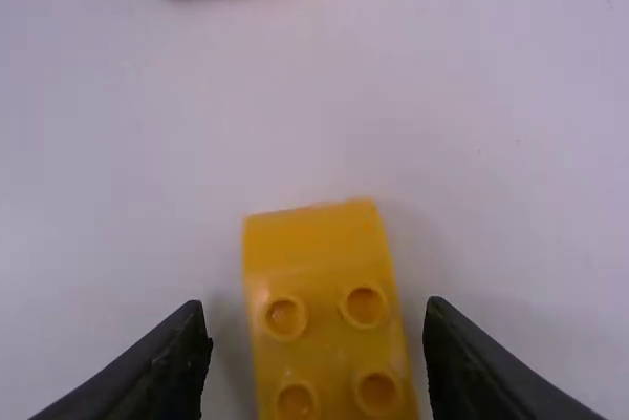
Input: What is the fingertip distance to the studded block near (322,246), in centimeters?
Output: About 2 cm.
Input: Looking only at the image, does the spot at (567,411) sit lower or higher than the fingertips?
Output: Lower.
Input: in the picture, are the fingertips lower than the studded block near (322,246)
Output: Yes.
